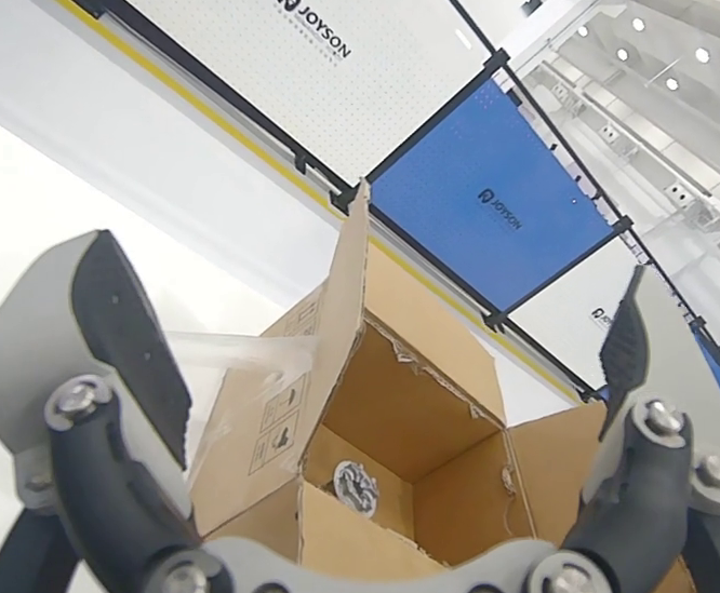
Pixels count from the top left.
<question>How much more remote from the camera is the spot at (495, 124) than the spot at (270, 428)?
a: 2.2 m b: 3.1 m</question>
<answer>a</answer>
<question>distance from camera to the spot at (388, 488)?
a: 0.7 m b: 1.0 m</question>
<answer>a</answer>
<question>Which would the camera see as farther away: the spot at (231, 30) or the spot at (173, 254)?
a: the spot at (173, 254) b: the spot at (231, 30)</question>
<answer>b</answer>
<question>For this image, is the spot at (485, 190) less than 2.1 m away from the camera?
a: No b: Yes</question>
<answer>a</answer>
